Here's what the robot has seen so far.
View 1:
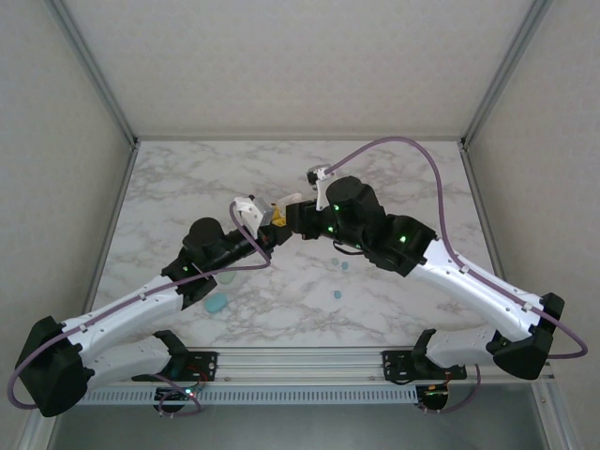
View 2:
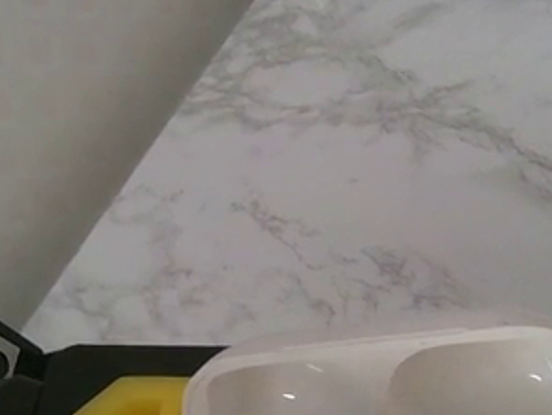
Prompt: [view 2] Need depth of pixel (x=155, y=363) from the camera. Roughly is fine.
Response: 5 inches

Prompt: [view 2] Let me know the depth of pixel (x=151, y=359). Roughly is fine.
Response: 5 inches

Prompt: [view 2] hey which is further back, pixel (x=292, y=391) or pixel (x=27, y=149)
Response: pixel (x=27, y=149)

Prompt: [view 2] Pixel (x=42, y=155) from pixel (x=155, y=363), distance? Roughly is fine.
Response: 25 inches

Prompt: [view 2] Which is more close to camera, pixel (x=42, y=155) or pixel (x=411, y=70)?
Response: pixel (x=411, y=70)

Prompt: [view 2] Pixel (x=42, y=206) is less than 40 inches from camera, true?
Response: yes

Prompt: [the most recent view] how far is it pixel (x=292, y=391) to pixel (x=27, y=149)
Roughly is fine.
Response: 26 inches

